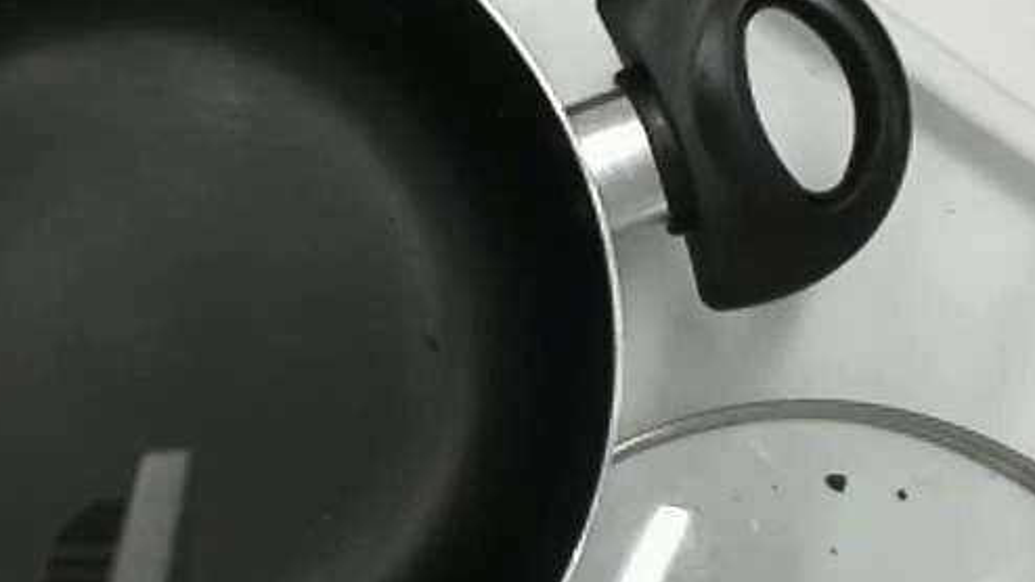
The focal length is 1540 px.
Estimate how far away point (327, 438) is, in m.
0.469
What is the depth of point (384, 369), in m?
0.467
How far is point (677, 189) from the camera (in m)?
0.363
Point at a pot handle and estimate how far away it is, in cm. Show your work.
Pixel: (684, 164)
Edge pixels: (593, 177), (898, 55)
Size in the image = sqrt((898 - 593)**2 + (177 - 55)**2) = 328 px
True size ~ 7.3 cm
Distance = focal length * true size / size in the image = 1540 * 7.3 / 328 = 34.3 cm
